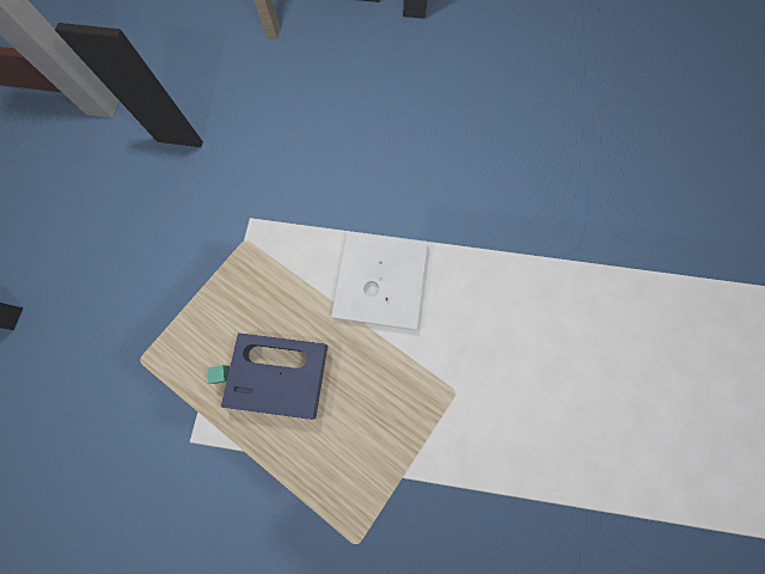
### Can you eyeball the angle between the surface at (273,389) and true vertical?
Approx. 90°

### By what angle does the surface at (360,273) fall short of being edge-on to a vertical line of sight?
Approx. 90°

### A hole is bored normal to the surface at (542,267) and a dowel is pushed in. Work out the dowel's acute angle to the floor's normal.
Approx. 0°

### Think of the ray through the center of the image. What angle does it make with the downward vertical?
Approx. 16°

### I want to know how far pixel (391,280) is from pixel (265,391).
Approx. 14 inches

